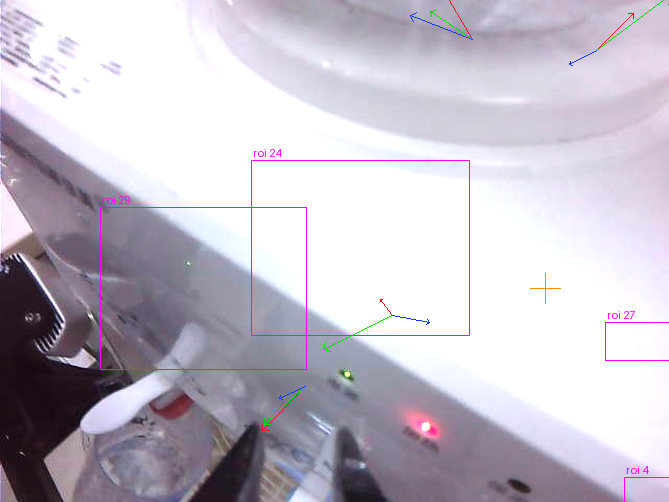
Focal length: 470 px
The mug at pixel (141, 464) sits 27.7 cm from the camera.
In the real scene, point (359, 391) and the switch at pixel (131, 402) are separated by 17.6 cm, point to point.
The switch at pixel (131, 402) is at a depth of 25.2 cm.
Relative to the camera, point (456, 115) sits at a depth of 14.3 cm.
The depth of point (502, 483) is 11.4 cm.
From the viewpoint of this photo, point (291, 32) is 15.7 cm away.
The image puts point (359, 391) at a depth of 12.7 cm.
